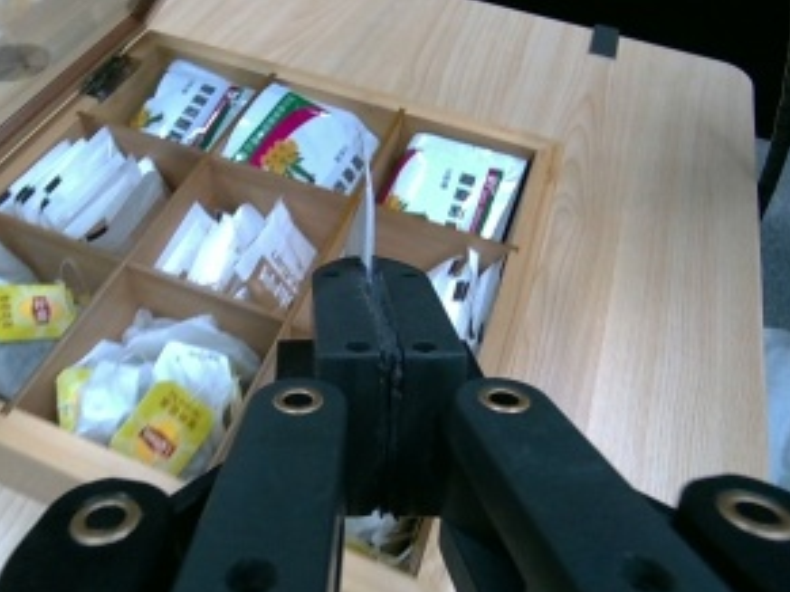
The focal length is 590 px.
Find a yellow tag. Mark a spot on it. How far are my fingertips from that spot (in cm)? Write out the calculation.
Where the fingertips would meet: at (349, 298), depth ≈ 10.8 cm
Yellow tag: at (164, 430), depth ≈ 20.1 cm
Forward = object depth − fingertip depth = 20.1 − 10.8 = 9.3 cm
Right of the fingertips ≈ -5.9 cm
Down from the fingertips ≈ 4.1 cm
Distance = √(forward² + right² + down²) = √(9.3² + (-5.9)² + 4.1²) = 11.8 cm
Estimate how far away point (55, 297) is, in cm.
23.4
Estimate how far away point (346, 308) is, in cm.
10.1
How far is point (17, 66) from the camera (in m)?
0.231
